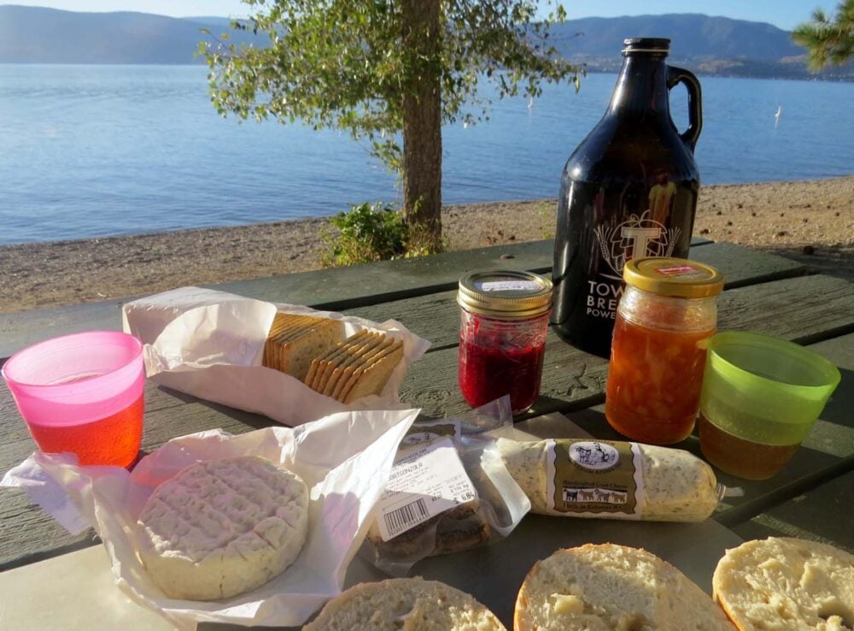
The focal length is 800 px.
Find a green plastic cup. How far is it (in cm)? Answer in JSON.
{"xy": [759, 402], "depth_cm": 50.7}
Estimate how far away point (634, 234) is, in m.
0.632
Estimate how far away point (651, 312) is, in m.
0.547
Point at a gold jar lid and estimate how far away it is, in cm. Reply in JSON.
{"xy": [673, 277], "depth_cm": 53.0}
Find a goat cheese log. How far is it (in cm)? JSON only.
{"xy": [655, 481], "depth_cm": 48.7}
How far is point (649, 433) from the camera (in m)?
0.571
